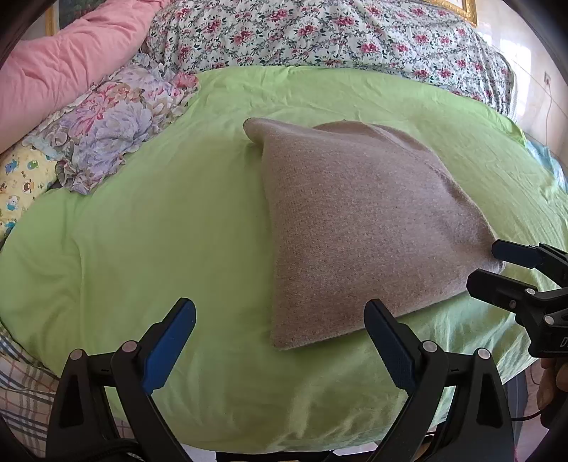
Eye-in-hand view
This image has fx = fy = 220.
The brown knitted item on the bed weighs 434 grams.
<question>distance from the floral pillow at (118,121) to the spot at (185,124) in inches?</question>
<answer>6.5</answer>
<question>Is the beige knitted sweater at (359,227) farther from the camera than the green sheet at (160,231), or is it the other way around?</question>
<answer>green sheet</answer>
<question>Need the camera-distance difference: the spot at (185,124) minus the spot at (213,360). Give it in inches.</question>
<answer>11.3</answer>
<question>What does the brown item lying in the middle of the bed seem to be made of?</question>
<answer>Soft knitted fabric</answer>
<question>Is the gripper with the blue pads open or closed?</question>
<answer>The gripper is open.</answer>
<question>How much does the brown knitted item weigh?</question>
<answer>It weighs 434 grams.</answer>
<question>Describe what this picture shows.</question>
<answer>A brown piece of knitted fabric lies on a bed with a green sheet, with floral and pink bedding behind it and black gripper parts with blue pads in the foreground.</answer>
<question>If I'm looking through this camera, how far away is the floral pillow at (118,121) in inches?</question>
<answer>13.0</answer>
